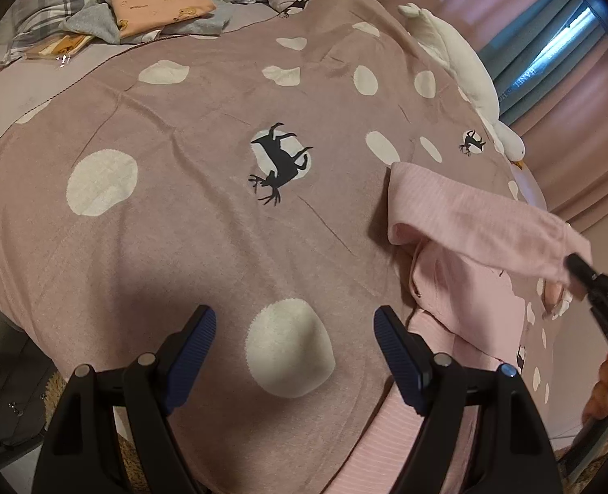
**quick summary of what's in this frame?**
A gripper's black jaws are over a bed with a dusty pink, white-spotted cover, where a pink ribbed garment is being handled, with more fabric items at the top left and curtains at the top right.

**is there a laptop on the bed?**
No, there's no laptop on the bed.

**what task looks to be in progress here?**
Folding a pink garment.

**Tell me how far it is between the point at 211,366 and the blanket at 175,231. Report lengths in cm.**
9.9 centimetres

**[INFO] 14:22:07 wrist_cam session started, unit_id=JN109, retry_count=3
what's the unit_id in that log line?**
The unit_id is JN109.

